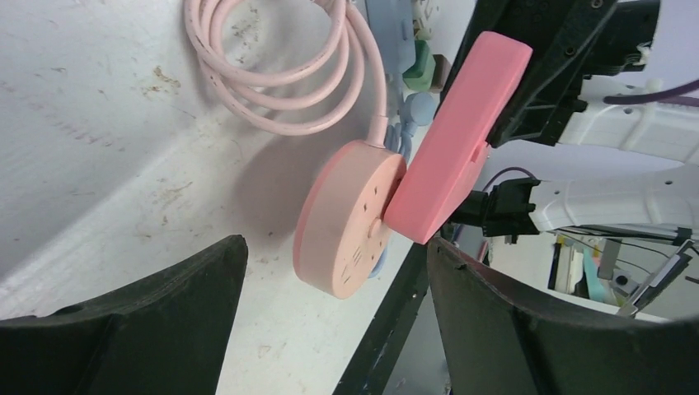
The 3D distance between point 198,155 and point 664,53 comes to 29.7 inches.
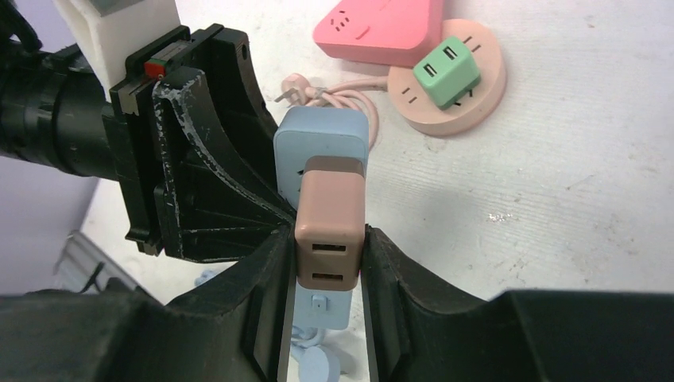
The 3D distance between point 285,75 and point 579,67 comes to 12.5 inches.
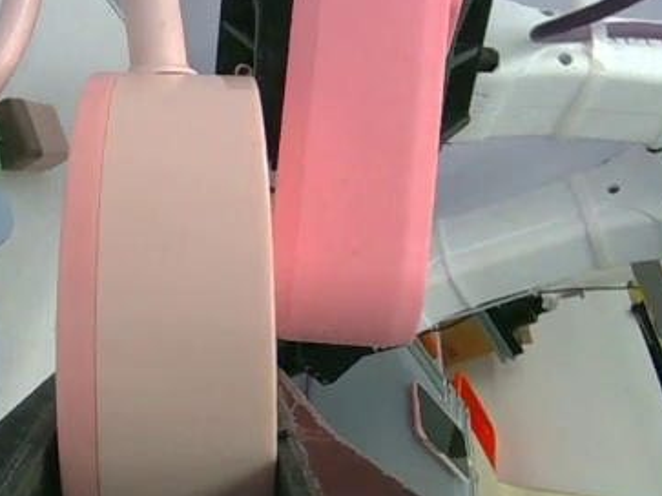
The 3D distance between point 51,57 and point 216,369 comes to 20.9 inches.
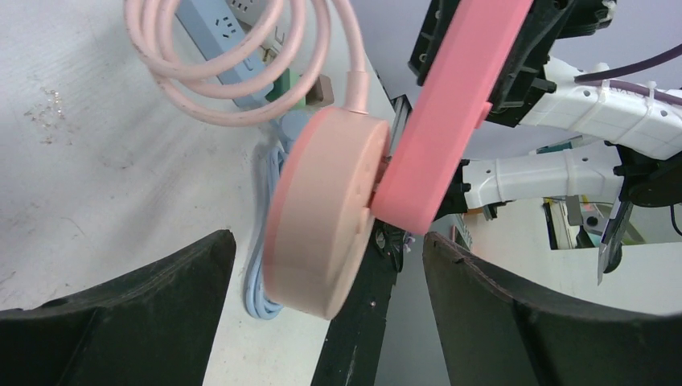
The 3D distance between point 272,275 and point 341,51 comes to 20.9 inches.
